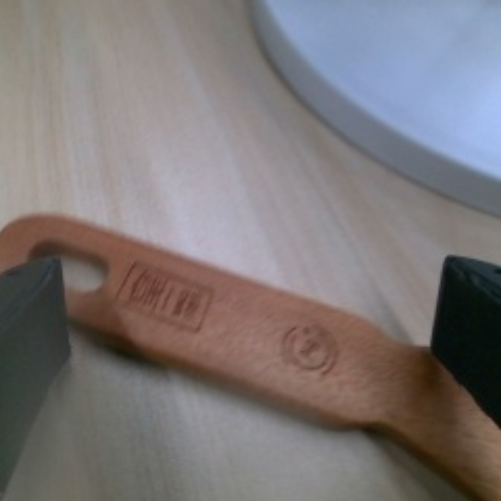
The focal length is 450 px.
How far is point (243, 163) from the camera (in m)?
0.13
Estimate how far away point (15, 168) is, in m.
0.13
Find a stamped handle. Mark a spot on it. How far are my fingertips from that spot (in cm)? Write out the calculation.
Where the fingertips would meet: pixel (245, 284), depth ~ 11.2 cm
Stamped handle: pixel (211, 324), depth ~ 10.0 cm
Ahead = object depth - fingertip depth = 10.0 - 11.2 = -1.2 cm
Right of the fingertips ~ -0.8 cm
Down from the fingertips ~ 0.8 cm
Distance = sqrt(ahead**2 + right**2 + down**2) = sqrt((-1.2)**2 + (-0.8)**2 + 0.8**2) = 1.6 cm
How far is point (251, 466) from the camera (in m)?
0.09
